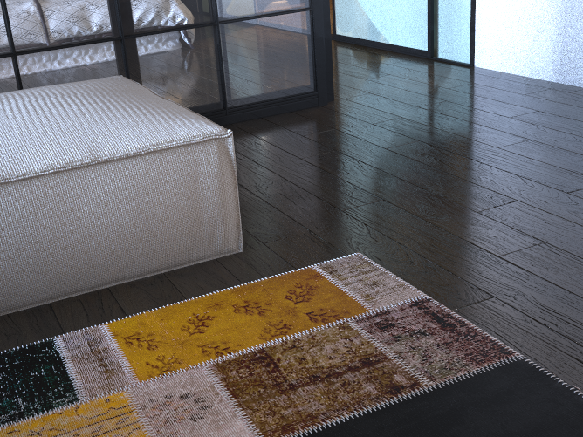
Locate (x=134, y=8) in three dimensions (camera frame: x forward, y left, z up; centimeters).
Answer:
(307, 63, 84)

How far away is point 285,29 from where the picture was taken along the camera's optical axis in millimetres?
3402

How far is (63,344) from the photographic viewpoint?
66.1 inches

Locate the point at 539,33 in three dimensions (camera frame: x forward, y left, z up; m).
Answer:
(3.68, -1.14, 0.85)

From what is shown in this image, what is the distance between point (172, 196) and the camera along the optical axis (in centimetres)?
193

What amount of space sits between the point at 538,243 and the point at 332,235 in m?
0.54

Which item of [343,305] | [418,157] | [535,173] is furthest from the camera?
[418,157]

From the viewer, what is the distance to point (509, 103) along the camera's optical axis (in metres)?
3.37

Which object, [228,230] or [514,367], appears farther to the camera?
[228,230]

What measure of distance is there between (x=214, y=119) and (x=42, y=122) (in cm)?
141

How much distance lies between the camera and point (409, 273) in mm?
1921

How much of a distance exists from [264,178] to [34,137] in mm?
947

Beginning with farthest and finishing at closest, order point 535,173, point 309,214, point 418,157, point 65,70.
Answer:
point 65,70 > point 418,157 > point 535,173 > point 309,214

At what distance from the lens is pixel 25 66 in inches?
116

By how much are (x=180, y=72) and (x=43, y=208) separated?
1567mm

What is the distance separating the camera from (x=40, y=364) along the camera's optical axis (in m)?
1.61

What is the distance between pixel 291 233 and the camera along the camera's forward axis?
2207 mm

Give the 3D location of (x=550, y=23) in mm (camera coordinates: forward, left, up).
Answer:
(3608, -1167, 881)

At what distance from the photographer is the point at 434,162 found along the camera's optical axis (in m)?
2.70

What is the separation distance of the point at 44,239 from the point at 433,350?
93 centimetres

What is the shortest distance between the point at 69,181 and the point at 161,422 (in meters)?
0.69

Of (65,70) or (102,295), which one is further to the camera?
(65,70)

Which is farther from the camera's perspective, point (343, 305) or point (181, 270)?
point (181, 270)
